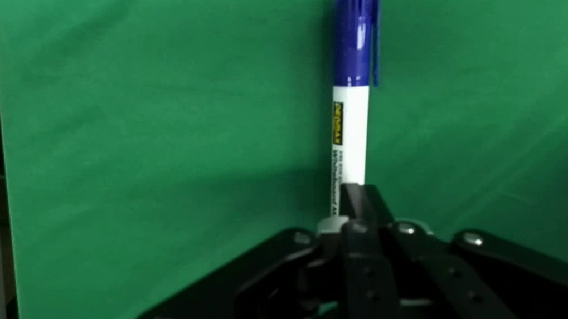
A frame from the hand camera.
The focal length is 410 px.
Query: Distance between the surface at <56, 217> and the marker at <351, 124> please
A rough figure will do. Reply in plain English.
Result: In the real scene, the surface at <56, 217> and the marker at <351, 124> are separated by 6 inches, point to point.
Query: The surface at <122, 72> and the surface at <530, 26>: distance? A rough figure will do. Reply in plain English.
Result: Going straight from the surface at <122, 72> to the surface at <530, 26> covers 7 inches.
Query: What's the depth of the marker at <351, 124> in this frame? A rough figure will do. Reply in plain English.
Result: The estimated depth of the marker at <351, 124> from the camera is 7 inches.
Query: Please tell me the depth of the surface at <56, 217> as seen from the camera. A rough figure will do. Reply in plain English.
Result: Looking through the camera, the surface at <56, 217> is about 8 inches away.
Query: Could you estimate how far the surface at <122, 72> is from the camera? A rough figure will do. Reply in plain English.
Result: From the viewpoint of this photo, the surface at <122, 72> is 7 inches away.
